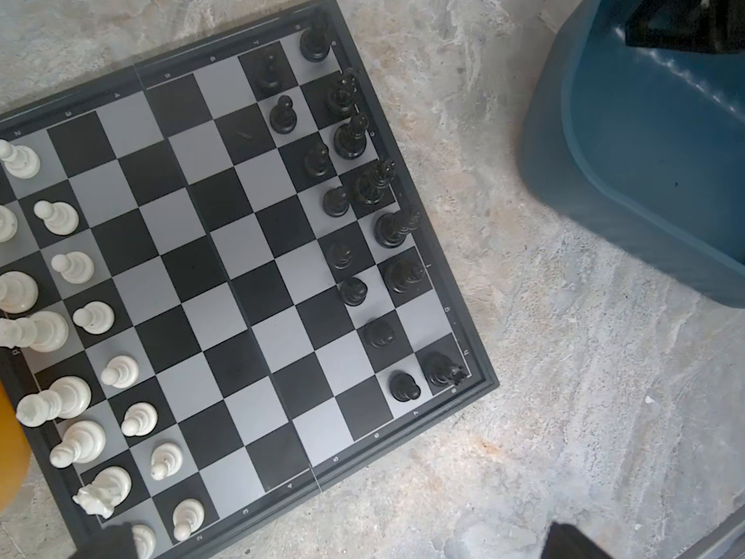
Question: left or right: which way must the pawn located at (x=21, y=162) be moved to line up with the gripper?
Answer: Right

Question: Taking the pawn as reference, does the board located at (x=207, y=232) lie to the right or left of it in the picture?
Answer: Right

